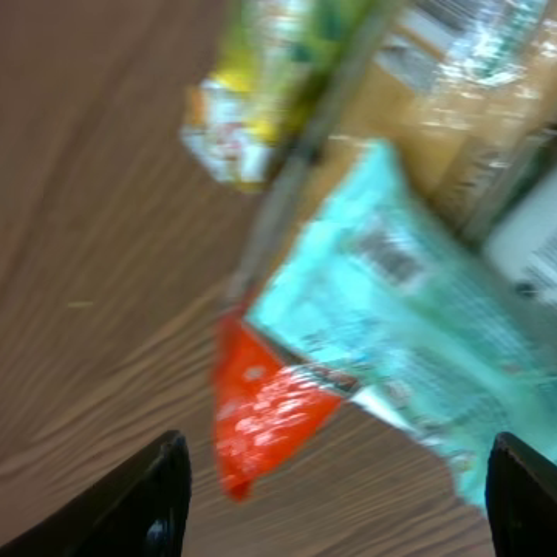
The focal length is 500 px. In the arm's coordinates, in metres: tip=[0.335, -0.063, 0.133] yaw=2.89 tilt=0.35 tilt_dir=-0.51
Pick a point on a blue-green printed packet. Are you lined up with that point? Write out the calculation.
Blue-green printed packet: pixel (379, 302)
Going straight down, the gripper lands at: (417, 304)
Offset right in the picture ~ -0.013 m
Offset up in the picture ~ 0.000 m
Picture right, in the arm's axes = (cos(yaw), sin(yaw)) = (cos(2.89), sin(2.89)) = (-0.969, 0.249)
Picture up, in the arm's axes = (-sin(yaw), cos(yaw)) = (-0.249, -0.969)
Move = offset right * picture right + offset up * picture up = -0.013 * (-0.969, 0.249) + 0.000 * (-0.249, -0.969) = (0.013, -0.003) m
Target = tip + move = (0.335, -0.063) + (0.013, -0.003) = (0.348, -0.066) m
Length of the move = sqrt(0.013**2 + (-0.003)**2) = 0.013 m
Lined up (within 0.02 m)? 0.013 < 0.02, so yes
